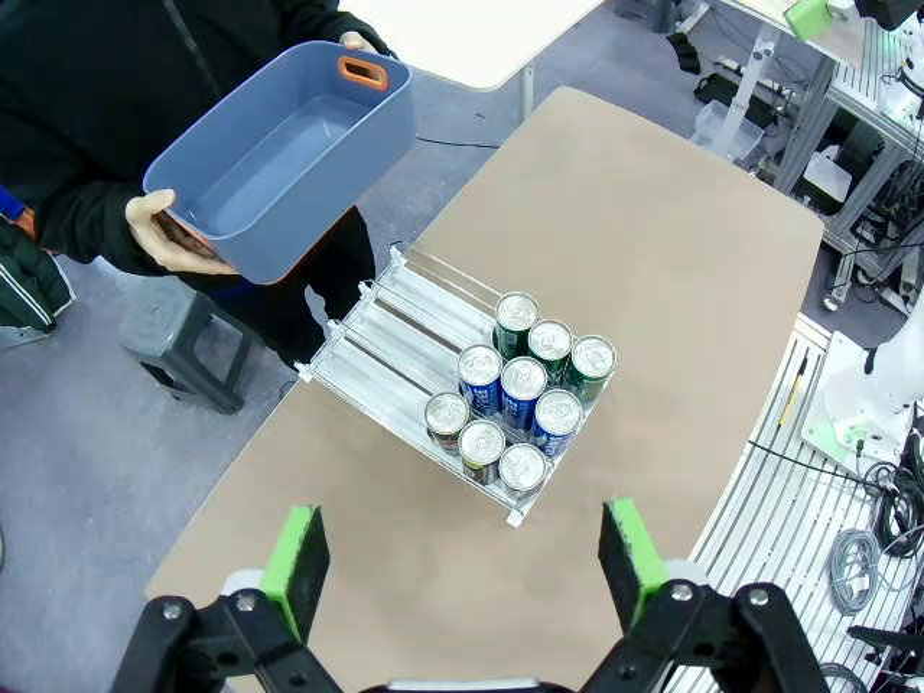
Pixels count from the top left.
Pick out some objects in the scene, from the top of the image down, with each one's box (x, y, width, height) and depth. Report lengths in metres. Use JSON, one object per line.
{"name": "clear plastic container", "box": [689, 100, 75, 62], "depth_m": 1.980}
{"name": "white metal rack", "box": [300, 243, 241, 284], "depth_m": 0.749}
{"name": "gray plastic stool", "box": [121, 279, 132, 135], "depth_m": 1.350}
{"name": "green can", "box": [494, 292, 45, 69], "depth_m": 0.604}
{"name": "white metal rack", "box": [668, 315, 255, 378], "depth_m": 0.734}
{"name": "green can", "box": [528, 319, 45, 66], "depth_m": 0.588}
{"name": "green can", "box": [563, 335, 53, 72], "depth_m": 0.575}
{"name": "blue can", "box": [458, 345, 44, 72], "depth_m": 0.584}
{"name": "blue can", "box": [501, 357, 46, 75], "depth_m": 0.572}
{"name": "blue can", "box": [533, 390, 49, 69], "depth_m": 0.552}
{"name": "silver can", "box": [424, 393, 45, 63], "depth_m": 0.581}
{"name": "silver can", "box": [459, 420, 46, 65], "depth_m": 0.565}
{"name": "silver can", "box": [500, 443, 47, 58], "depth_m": 0.551}
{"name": "coiled gray cable", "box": [827, 528, 54, 87], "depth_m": 0.676}

